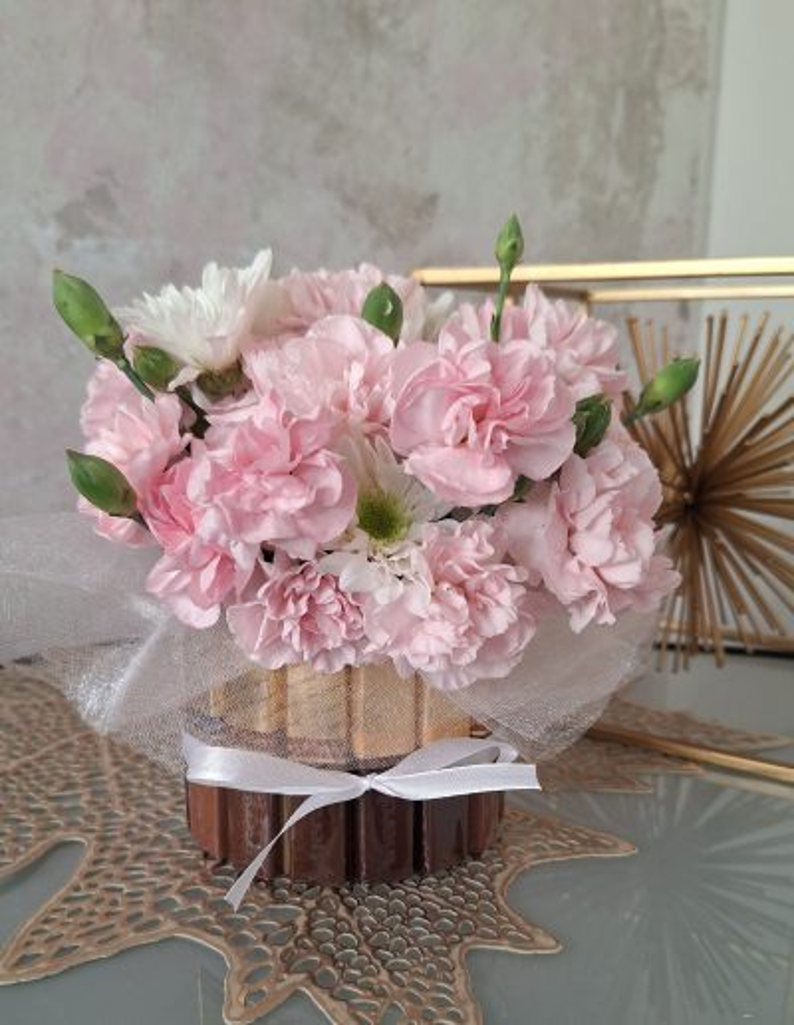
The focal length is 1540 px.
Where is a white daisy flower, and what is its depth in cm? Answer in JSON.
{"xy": [207, 316], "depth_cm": 50.9}
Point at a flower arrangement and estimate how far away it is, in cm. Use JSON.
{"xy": [370, 463], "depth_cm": 50.4}
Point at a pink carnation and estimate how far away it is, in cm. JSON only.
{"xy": [479, 412], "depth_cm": 48.4}
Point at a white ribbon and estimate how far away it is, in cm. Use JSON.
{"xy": [338, 789], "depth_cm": 53.3}
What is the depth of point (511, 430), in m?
0.483
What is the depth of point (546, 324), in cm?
52.5
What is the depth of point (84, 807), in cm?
63.2
